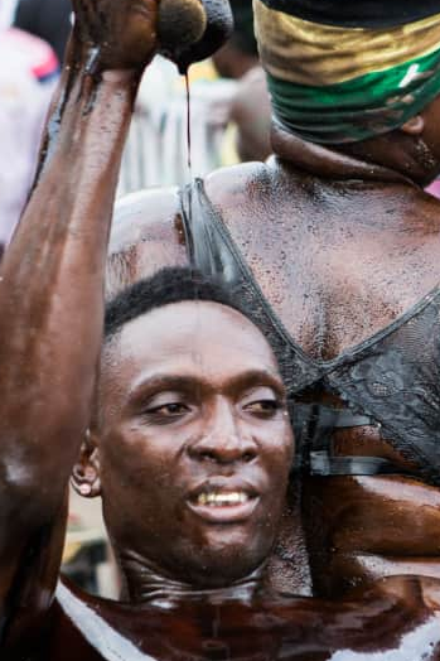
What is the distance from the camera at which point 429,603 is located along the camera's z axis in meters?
2.29

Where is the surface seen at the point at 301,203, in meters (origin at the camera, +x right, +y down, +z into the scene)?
(0.10, -0.15, 2.52)

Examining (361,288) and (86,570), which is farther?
(86,570)

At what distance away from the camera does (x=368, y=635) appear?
224 cm

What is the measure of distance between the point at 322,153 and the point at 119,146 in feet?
1.48

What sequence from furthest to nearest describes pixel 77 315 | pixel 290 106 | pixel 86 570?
pixel 86 570
pixel 290 106
pixel 77 315

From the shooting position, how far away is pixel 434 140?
2.49m

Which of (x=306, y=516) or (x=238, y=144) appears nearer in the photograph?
(x=306, y=516)

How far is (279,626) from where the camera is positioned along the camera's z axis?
7.36 feet

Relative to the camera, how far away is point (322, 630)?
88.4 inches

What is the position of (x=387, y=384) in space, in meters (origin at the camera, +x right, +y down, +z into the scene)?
(0.19, 0.06, 2.42)

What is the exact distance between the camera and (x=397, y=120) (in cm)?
246

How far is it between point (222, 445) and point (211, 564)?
129 millimetres

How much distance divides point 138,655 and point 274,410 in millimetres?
305

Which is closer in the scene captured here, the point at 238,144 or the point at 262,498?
the point at 262,498

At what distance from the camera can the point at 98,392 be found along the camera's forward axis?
2358 mm

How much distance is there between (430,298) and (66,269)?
516 mm

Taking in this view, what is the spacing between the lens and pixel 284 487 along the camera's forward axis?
2308mm

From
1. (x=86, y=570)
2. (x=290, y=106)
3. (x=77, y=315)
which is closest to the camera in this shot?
(x=77, y=315)

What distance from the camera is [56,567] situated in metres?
2.24

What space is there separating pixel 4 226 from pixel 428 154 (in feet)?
16.8

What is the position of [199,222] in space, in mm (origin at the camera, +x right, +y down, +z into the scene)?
(-23, -125, 2508)

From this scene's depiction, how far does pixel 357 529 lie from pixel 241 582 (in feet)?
0.65
